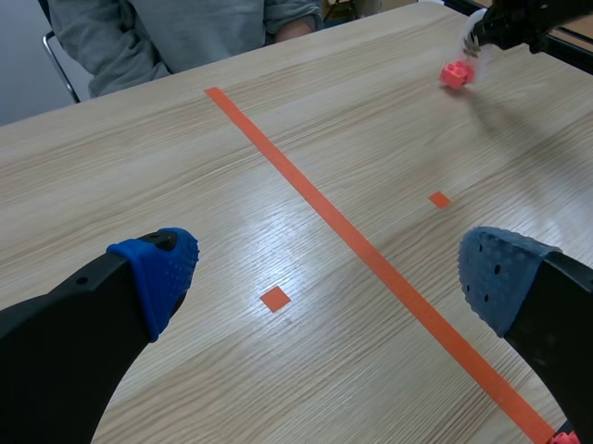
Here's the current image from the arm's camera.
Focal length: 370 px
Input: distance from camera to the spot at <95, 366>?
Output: It's roughly 0.076 meters from the lens.
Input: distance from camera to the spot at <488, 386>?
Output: It's roughly 0.282 meters from the lens.
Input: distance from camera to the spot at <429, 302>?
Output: It's roughly 0.322 meters from the lens.
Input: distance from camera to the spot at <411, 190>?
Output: It's roughly 0.399 meters from the lens.
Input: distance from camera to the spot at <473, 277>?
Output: It's roughly 0.102 meters from the lens.
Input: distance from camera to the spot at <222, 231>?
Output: It's roughly 0.359 meters from the lens.
